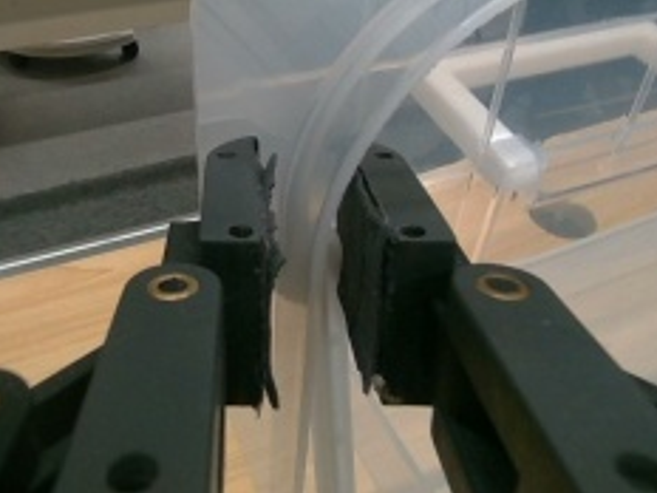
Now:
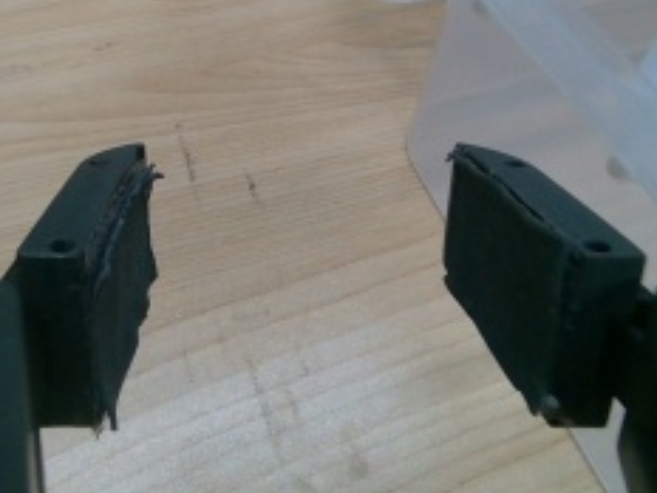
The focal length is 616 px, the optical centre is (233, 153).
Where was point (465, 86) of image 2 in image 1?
out of view
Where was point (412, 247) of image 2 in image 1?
out of view
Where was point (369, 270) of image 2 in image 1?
out of view
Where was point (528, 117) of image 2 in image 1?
out of view
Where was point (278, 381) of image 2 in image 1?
out of view
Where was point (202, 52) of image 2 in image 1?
out of view
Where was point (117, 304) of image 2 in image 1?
on the gripper
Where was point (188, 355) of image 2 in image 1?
out of view
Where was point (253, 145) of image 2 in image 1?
out of view
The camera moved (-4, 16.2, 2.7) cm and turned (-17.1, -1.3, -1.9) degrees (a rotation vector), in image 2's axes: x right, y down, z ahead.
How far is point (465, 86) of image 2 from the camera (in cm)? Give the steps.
In image 1: out of view, so can't triangulate
Depth ~ 19.5 cm
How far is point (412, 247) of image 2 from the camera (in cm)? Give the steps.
In image 1: out of view, so can't triangulate
Depth ~ 21.9 cm
